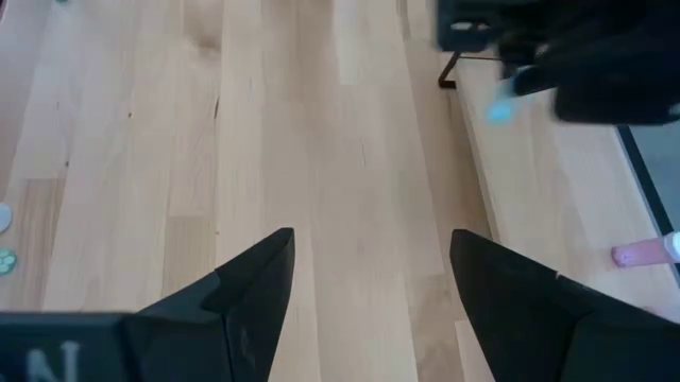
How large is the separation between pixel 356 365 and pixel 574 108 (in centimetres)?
27.5

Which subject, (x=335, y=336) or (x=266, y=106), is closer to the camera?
(x=335, y=336)

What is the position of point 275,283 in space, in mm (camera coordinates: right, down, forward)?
(-16, 24, 89)

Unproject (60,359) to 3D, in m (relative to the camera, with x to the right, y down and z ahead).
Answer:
(-0.029, 0.017, 0.035)

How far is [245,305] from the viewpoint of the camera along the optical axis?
6.9 cm

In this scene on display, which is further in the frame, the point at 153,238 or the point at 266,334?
the point at 153,238

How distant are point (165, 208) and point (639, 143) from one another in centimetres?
210.2

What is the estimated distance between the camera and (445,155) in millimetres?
420

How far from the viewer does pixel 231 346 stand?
6.3cm

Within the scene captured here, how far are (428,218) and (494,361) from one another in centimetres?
31.2

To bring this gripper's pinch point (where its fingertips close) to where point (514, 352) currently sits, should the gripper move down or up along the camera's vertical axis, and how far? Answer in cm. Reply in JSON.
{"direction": "down", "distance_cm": 1.7}

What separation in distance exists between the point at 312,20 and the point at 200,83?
0.173 metres

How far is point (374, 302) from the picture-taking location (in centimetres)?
34.6

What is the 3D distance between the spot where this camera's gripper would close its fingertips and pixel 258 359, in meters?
0.047

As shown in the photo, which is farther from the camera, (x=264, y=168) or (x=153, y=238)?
(x=264, y=168)

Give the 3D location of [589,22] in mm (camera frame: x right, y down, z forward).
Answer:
(138, -92, 188)

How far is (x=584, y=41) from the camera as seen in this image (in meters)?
0.189

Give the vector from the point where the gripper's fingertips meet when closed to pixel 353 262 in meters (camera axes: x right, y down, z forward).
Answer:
(0.004, 0.057, 0.247)

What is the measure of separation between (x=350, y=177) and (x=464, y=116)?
6.04 inches

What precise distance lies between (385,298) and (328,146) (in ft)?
0.579

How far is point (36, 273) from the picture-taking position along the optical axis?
30.4 centimetres

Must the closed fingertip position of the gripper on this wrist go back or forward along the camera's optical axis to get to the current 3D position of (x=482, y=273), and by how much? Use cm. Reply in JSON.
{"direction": "back", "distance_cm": 2.3}

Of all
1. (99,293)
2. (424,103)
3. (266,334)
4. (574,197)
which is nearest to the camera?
(266,334)

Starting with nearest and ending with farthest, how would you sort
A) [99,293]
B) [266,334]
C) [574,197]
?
1. [266,334]
2. [99,293]
3. [574,197]

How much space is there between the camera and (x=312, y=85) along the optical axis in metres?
0.422

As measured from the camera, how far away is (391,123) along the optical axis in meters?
0.423

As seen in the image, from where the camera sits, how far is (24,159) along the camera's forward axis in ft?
1.098
